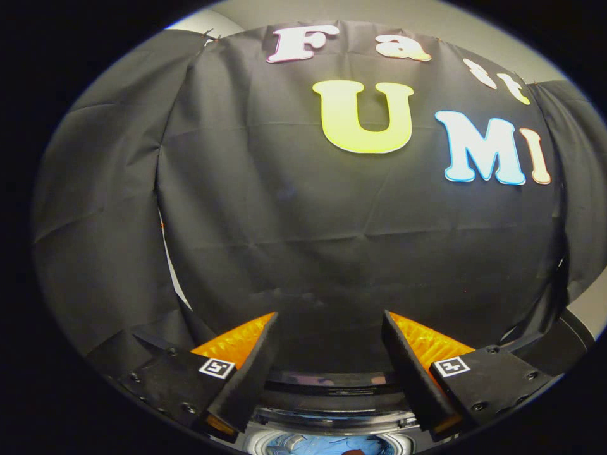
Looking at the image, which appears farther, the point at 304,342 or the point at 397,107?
the point at 304,342

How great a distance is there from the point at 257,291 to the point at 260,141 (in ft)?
1.662

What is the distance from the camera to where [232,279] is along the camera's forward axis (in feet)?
1.903

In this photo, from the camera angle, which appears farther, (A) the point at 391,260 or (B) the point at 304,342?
(B) the point at 304,342

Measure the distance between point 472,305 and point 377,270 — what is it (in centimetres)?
47.0

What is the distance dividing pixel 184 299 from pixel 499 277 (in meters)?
1.141

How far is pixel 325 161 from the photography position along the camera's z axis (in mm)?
565

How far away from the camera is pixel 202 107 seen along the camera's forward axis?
1.588 ft

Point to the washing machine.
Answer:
(329, 387)

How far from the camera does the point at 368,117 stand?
53.2 cm

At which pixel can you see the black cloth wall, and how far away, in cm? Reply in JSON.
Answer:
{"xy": [354, 240], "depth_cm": 59.3}

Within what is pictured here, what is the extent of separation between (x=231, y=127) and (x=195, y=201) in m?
0.264

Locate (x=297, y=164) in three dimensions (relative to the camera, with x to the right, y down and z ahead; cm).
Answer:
(-2.1, -20.4, 56.3)

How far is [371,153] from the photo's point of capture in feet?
1.820

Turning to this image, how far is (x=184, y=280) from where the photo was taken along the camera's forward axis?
54.8 cm

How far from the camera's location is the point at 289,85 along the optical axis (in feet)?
1.692

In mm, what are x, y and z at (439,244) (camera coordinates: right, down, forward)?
(432, 59, 556)

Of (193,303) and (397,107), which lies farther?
(193,303)

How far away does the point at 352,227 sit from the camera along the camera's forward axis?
0.588m
